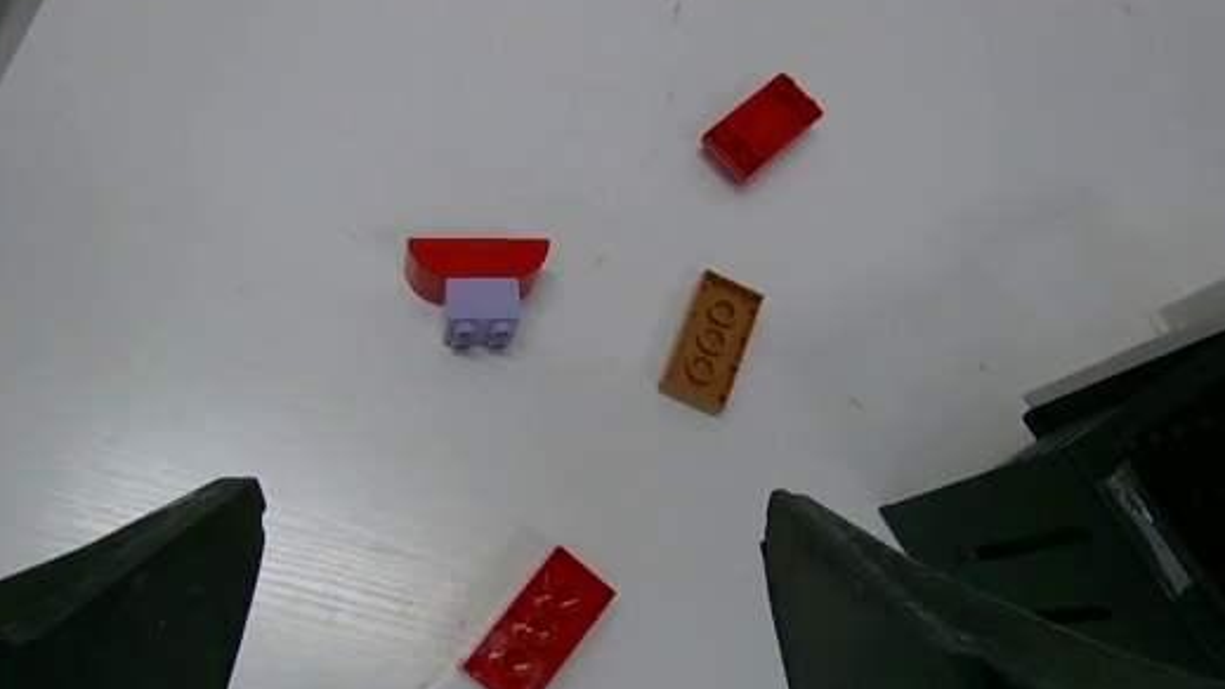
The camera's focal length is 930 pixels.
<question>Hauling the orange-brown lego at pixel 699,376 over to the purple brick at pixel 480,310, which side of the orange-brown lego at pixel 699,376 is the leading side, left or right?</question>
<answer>Left</answer>
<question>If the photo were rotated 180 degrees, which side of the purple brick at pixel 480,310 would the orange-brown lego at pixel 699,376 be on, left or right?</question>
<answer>Left</answer>
